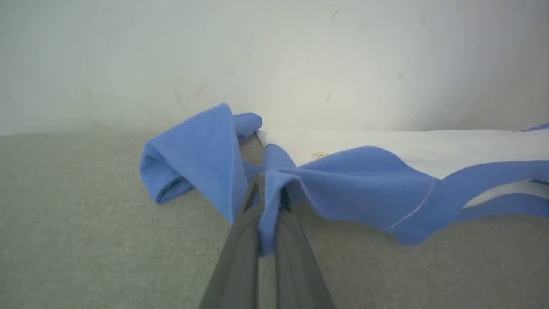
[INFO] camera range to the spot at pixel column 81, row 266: 6 in
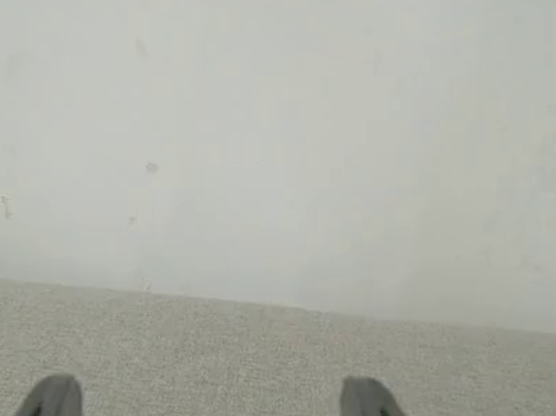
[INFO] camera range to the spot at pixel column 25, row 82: 22 in
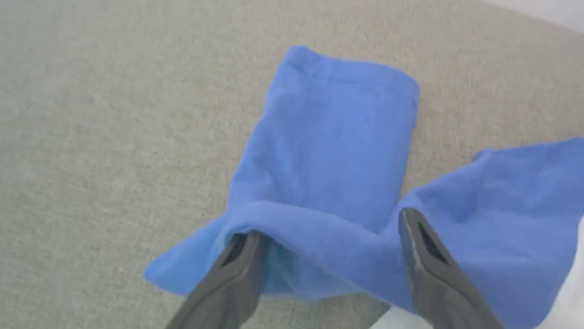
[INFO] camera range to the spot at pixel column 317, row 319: 7 in
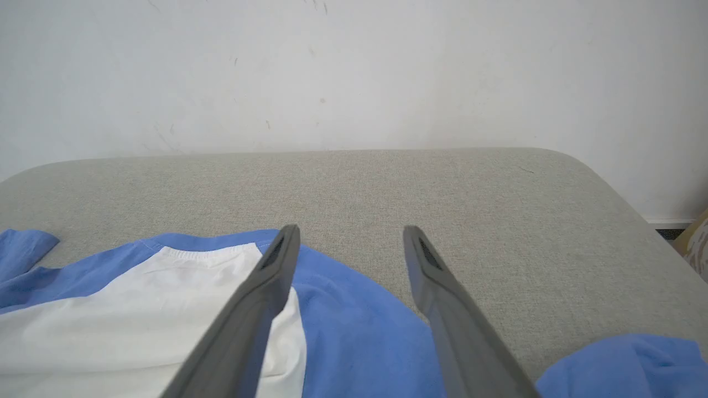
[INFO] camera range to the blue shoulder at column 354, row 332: 8 in
